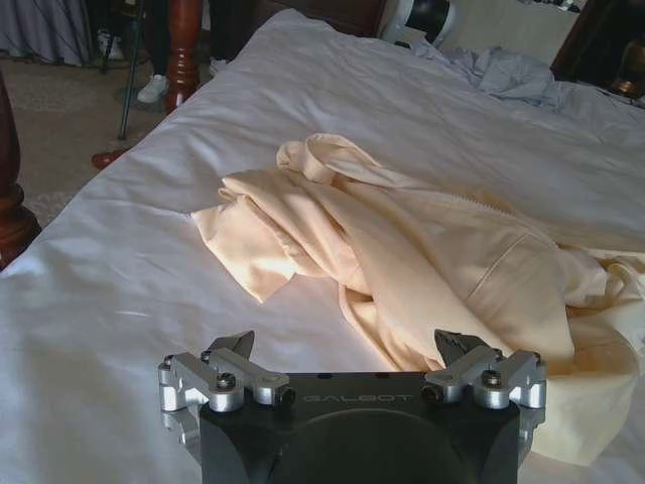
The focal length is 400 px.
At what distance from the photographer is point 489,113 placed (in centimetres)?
107.7

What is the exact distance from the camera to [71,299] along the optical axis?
267 mm

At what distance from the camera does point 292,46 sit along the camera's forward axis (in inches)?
42.55

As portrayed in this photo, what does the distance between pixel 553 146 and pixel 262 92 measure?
0.70 metres

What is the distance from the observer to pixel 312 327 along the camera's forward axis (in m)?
0.32

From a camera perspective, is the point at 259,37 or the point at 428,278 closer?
the point at 428,278

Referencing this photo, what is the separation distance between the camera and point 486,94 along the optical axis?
127.5 centimetres

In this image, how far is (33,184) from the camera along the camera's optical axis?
1335mm

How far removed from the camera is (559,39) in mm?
3241

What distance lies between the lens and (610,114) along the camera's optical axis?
1.26m

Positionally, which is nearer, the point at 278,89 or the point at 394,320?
the point at 394,320

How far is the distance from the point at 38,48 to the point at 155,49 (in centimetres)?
61.9

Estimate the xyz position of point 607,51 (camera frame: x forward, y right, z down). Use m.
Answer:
(3.119, 2.232, -1.549)

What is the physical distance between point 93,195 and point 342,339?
266 mm

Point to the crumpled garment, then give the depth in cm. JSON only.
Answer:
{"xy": [423, 258], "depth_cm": 30.2}

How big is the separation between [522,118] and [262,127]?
90.3 cm

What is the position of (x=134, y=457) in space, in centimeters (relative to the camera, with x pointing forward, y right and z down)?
(20.5, -9.9, 10.9)

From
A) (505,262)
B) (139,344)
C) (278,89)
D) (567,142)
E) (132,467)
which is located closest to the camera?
(132,467)
